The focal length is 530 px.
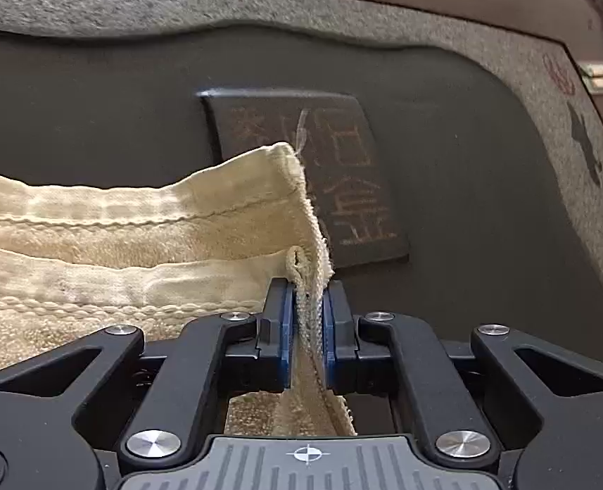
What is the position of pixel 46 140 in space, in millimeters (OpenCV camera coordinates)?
(-109, -41, 202)

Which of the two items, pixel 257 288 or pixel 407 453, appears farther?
pixel 257 288

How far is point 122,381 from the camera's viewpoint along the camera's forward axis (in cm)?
8.8

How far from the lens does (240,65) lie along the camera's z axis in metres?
0.260

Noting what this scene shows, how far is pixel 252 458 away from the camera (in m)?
0.067

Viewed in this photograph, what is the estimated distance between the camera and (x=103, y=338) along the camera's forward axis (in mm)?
96

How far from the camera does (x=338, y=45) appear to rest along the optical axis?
29.7 centimetres

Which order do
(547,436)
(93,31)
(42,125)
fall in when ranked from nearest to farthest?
(547,436)
(42,125)
(93,31)

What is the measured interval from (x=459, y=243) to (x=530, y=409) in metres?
0.222

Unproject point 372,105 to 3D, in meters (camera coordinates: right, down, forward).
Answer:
(0.041, -0.079, 0.292)

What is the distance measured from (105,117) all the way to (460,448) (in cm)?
20.3

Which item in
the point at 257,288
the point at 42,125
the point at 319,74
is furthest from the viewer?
the point at 319,74

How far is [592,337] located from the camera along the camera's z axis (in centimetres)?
31.4

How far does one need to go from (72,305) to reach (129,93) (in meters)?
0.108

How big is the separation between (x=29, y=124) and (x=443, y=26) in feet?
0.962

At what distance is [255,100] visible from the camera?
10.09 inches

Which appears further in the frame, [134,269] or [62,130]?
[62,130]

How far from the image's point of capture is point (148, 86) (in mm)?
232

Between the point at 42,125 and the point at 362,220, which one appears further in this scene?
the point at 362,220

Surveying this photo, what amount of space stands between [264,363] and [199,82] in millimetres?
182

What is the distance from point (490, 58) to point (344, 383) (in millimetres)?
341

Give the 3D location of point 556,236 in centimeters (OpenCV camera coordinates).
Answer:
(17.3, -0.1, 33.0)

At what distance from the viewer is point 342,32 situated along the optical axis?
30.1cm
